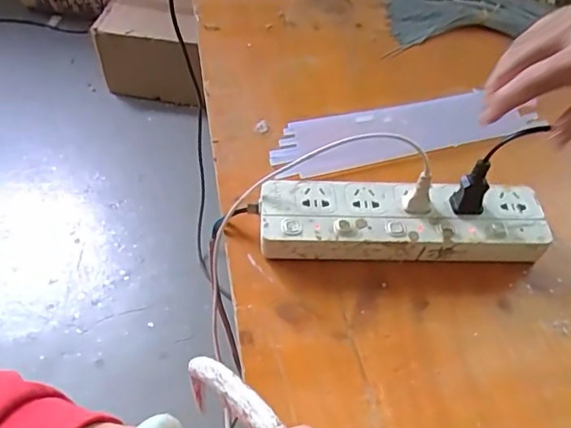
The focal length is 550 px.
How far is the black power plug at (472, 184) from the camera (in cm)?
46.9
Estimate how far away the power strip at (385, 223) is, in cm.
49.0
